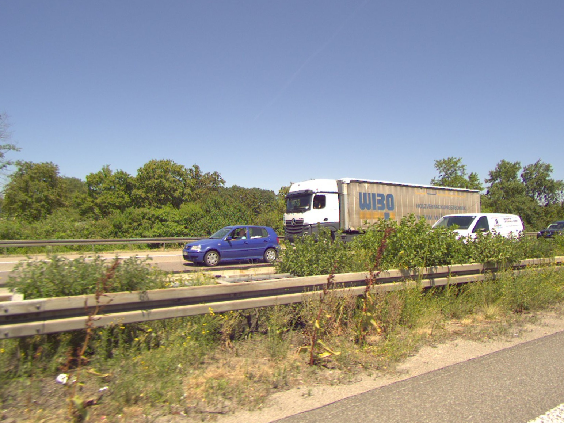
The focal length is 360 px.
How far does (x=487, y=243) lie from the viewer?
21.1 feet

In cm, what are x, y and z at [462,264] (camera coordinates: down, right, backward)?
(84, 299, -611)

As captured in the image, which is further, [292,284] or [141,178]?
[141,178]

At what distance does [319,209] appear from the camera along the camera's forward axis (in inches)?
809

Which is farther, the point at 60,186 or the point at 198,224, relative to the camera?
the point at 60,186

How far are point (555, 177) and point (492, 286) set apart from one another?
2742 inches

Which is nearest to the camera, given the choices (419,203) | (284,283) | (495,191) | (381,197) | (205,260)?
(284,283)

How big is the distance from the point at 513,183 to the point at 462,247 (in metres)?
55.5

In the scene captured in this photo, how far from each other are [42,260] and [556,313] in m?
7.21

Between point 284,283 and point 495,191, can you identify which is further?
point 495,191

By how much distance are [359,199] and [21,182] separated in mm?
46760

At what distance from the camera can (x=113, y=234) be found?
75.4 ft

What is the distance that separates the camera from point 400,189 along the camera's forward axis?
23408 mm

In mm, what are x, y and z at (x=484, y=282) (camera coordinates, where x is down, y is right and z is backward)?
(1150, 3419, -6246)

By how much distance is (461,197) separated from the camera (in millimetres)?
27164

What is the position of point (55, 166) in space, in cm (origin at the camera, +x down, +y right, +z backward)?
(-663, -3435, -5292)

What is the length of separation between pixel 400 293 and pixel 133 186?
56265mm

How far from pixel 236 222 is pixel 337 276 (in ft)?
75.8

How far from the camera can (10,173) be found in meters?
50.0

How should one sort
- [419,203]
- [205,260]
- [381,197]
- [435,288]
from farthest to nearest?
[419,203]
[381,197]
[205,260]
[435,288]

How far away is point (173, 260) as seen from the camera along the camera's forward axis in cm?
1346

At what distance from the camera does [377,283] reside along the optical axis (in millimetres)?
4560

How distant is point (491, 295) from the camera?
6.09m
